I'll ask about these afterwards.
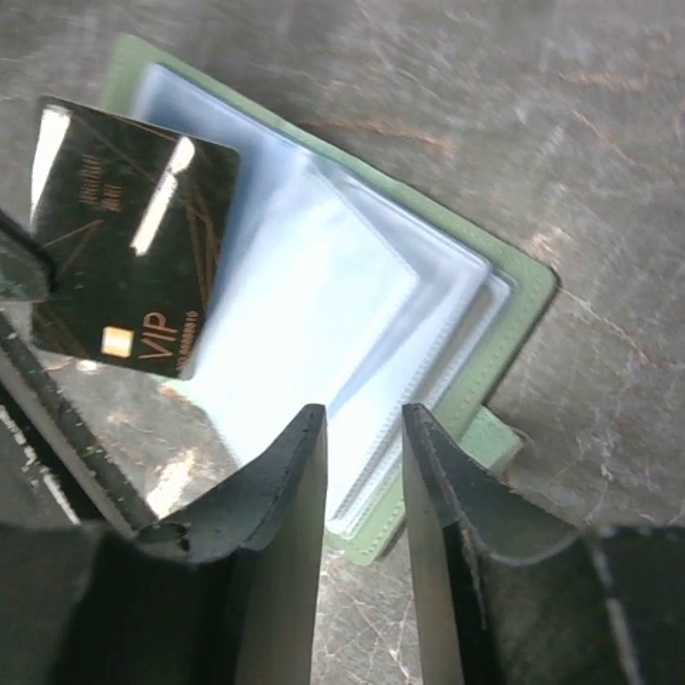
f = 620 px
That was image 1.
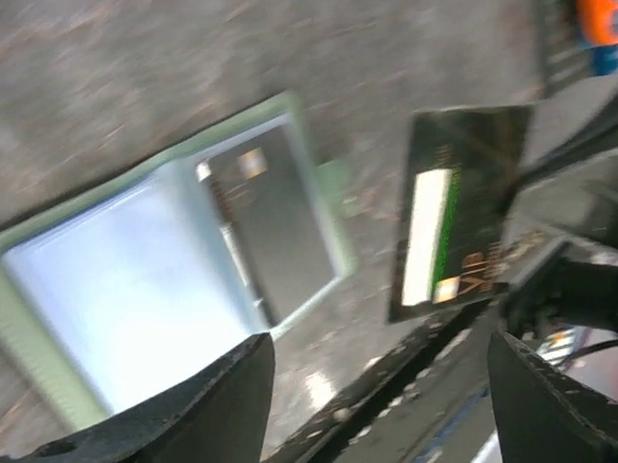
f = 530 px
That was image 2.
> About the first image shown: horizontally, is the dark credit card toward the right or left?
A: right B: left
B: left
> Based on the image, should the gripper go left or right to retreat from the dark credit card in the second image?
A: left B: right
A: left
